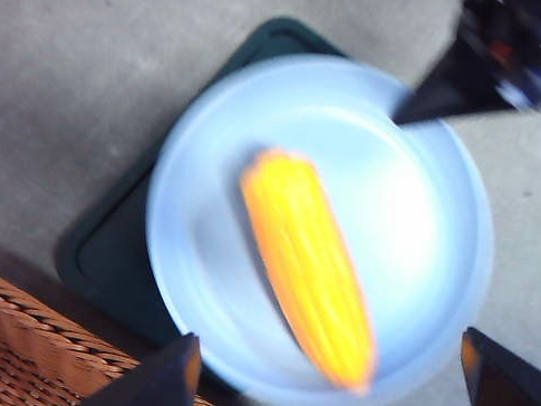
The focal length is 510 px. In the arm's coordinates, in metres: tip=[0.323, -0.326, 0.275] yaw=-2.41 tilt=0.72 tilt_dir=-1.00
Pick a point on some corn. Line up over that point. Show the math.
Corn: pixel (298, 238)
Spot straight below the gripper: (286, 384)
Gap right in the image ~ -0.001 m
Gap up in the image ~ 0.075 m
Image right, in the arm's axes = (cos(yaw), sin(yaw)) = (cos(-2.41), sin(-2.41)) = (-0.744, -0.668)
Image up, in the arm's axes = (-sin(yaw), cos(yaw)) = (0.668, -0.744)
Move = gap right * image right + gap up * image up = -0.001 * (-0.744, -0.668) + 0.075 * (0.668, -0.744) = (0.051, -0.055) m
New position = tip + move = (0.323, -0.326) + (0.051, -0.055) = (0.374, -0.381) m
Length of the move = sqrt(0.051**2 + (-0.055)**2) = 0.075 m
Lined up already (within 0.02 m)? 0.075 >= 0.02, so no
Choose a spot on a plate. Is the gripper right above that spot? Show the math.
Plate: pixel (405, 187)
Spot straight below the gripper: (286, 384)
Gap right in the image ~ 0.080 m
Gap up in the image ~ 0.134 m
Image right, in the arm's axes = (cos(yaw), sin(yaw)) = (cos(-2.41), sin(-2.41)) = (-0.744, -0.668)
Image up, in the arm's axes = (-sin(yaw), cos(yaw)) = (0.668, -0.744)
Move = gap right * image right + gap up * image up = 0.080 * (-0.744, -0.668) + 0.134 * (0.668, -0.744) = (0.030, -0.153) m
New position = tip + move = (0.323, -0.326) + (0.030, -0.153) = (0.353, -0.479) m
Length of the move = sqrt(0.030**2 + (-0.153)**2) = 0.156 m
Lined up (within 0.02 m)? 0.156 >= 0.02, so no
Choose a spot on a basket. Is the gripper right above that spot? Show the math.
Basket: pixel (36, 361)
Spot straight below the gripper: (286, 384)
Gap right in the image ~ -0.156 m
Gap up in the image ~ 0.013 m
Image right, in the arm's axes = (cos(yaw), sin(yaw)) = (cos(-2.41), sin(-2.41)) = (-0.744, -0.668)
Image up, in the arm's axes = (-sin(yaw), cos(yaw)) = (0.668, -0.744)
Move = gap right * image right + gap up * image up = -0.156 * (-0.744, -0.668) + 0.013 * (0.668, -0.744) = (0.125, 0.095) m
New position = tip + move = (0.323, -0.326) + (0.125, 0.095) = (0.448, -0.231) m
Length of the move = sqrt(0.125**2 + 0.095**2) = 0.157 m
Lined up (within 0.02 m)? 0.157 >= 0.02, so no
